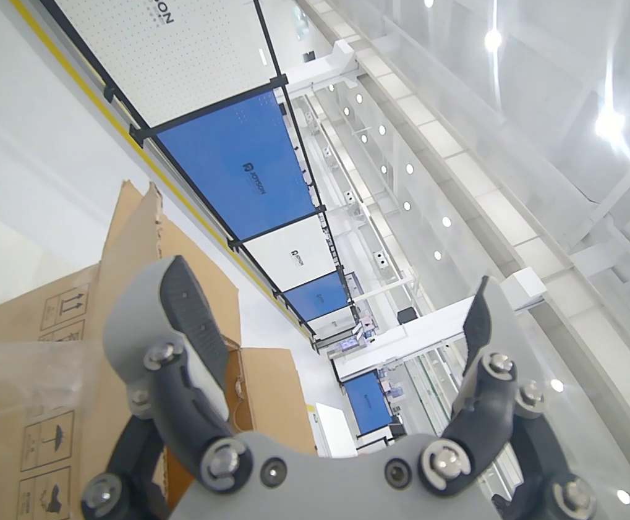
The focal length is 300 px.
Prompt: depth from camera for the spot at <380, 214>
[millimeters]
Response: 7466 mm

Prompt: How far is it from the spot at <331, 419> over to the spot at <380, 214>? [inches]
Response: 246 in

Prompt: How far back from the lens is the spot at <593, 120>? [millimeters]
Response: 3485 mm

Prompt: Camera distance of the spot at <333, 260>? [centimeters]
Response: 446 cm

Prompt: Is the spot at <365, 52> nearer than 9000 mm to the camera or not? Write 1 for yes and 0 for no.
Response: 1

